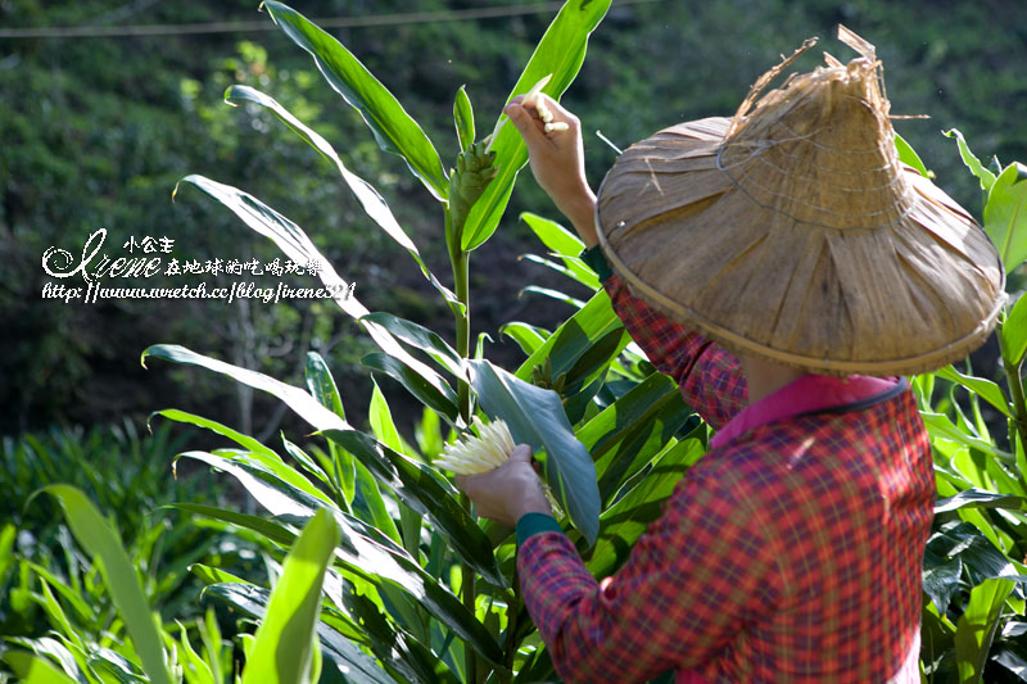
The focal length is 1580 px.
### Does the woven palm leaf hat @ <804, 231> measure less than 0.21 meters from side to side?
[A] No [B] Yes
A

### Estimate the real-world distance between the red plaid shirt @ <756, 542> and the broad green leaf @ <379, 569>.
[A] 0.47 meters [B] 0.22 meters [C] 0.15 meters [D] 0.32 meters
A

### Checking: how far is the broad green leaf @ <379, 569> from my camera right now?
[A] 6.35 meters [B] 3.33 meters [C] 1.74 meters [D] 12.14 meters
C

